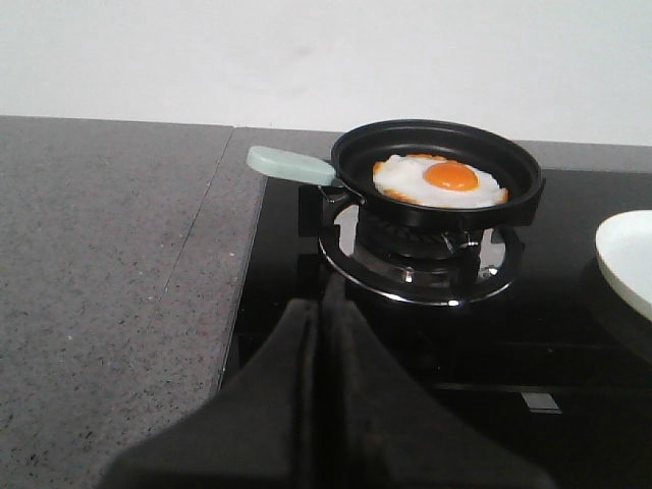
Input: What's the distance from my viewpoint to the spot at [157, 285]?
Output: Somewhere near 39.3 centimeters.
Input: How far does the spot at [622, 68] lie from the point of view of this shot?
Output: 64.9 centimeters.
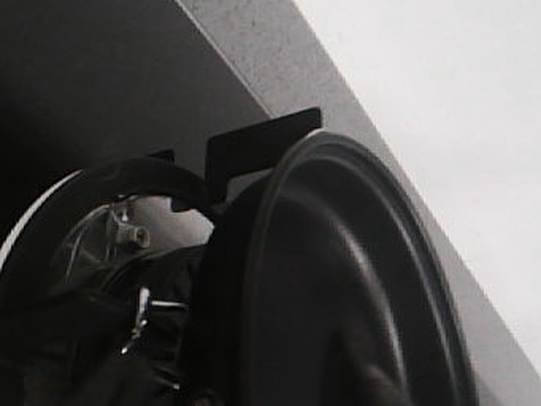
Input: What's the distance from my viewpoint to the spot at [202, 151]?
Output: Somewhere near 33.9 centimeters.
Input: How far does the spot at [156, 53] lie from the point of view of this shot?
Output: 32.3 centimeters.
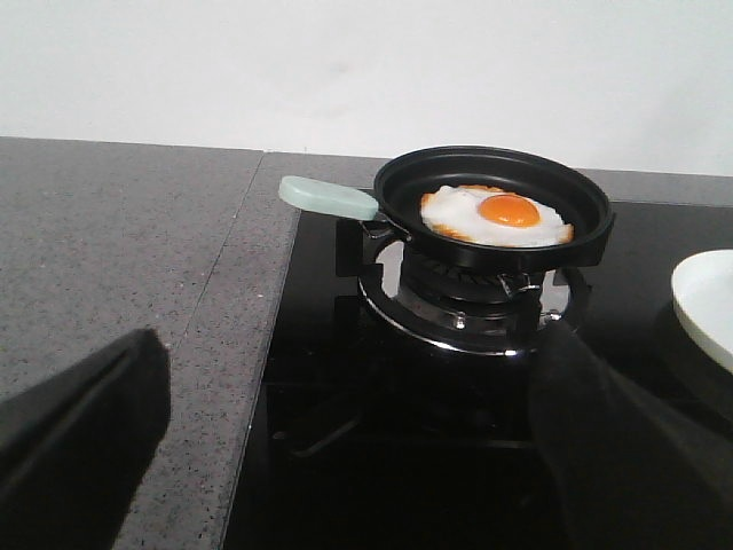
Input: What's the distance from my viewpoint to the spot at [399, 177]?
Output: Somewhere near 44.6 centimeters.
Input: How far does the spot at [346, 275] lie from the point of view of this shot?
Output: 42.7 centimeters.
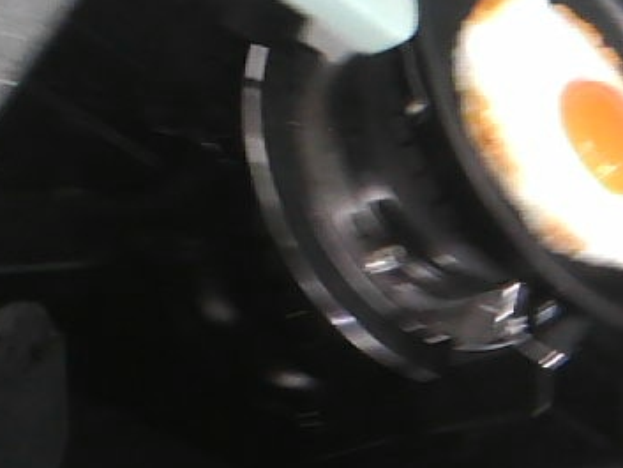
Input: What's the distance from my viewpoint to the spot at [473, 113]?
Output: Somewhere near 26.0 centimeters.
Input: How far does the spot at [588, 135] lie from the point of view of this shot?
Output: 28.2 centimeters.
